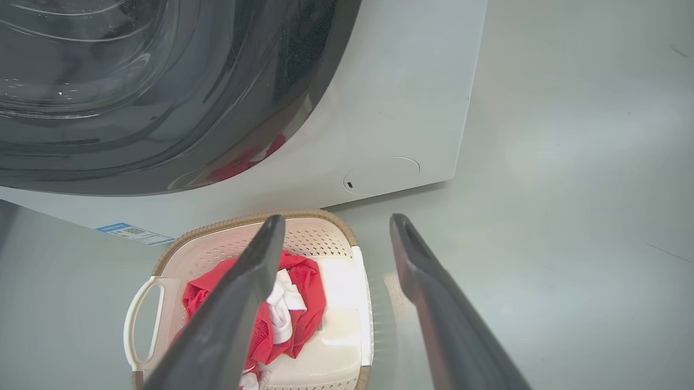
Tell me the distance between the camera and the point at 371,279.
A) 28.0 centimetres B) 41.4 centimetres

B)

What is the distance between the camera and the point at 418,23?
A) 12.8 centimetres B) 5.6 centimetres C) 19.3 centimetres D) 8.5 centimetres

C)

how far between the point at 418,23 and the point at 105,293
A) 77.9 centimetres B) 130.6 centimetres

A)

